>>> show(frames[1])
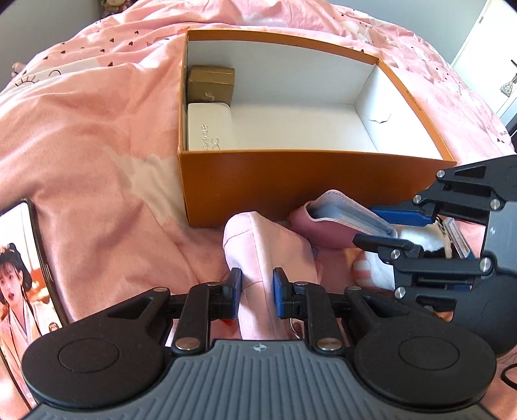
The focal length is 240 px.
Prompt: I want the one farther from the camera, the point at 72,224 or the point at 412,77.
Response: the point at 412,77

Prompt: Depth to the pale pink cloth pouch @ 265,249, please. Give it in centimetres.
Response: about 15.0 centimetres

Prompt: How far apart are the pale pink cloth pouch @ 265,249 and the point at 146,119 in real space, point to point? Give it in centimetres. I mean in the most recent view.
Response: about 25.2 centimetres

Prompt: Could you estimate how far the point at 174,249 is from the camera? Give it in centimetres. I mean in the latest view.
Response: about 20.0 centimetres

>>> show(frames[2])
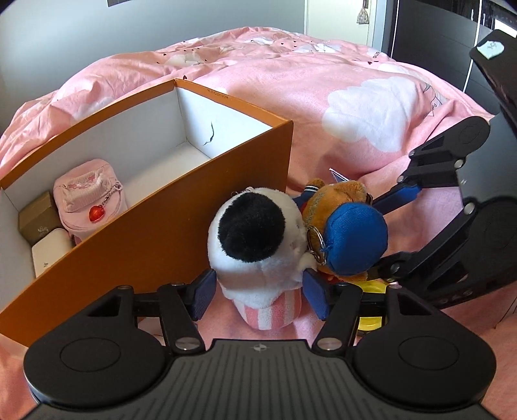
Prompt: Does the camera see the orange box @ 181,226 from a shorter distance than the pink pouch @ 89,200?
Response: yep

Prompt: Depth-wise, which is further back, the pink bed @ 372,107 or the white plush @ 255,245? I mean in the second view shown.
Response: the pink bed

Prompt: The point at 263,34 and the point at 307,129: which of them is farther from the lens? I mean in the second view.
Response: the point at 263,34

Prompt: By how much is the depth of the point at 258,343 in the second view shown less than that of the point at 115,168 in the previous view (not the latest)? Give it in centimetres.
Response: 11.8 centimetres

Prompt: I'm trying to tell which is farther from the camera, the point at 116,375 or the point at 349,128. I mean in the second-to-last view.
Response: the point at 349,128

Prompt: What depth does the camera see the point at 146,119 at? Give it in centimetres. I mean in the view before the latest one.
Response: about 28.0 centimetres

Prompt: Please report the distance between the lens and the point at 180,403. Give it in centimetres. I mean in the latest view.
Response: about 3.9 centimetres

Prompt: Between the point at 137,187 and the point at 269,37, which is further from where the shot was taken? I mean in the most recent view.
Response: the point at 269,37

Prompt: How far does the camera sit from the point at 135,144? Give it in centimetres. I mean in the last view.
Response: about 30.8 centimetres

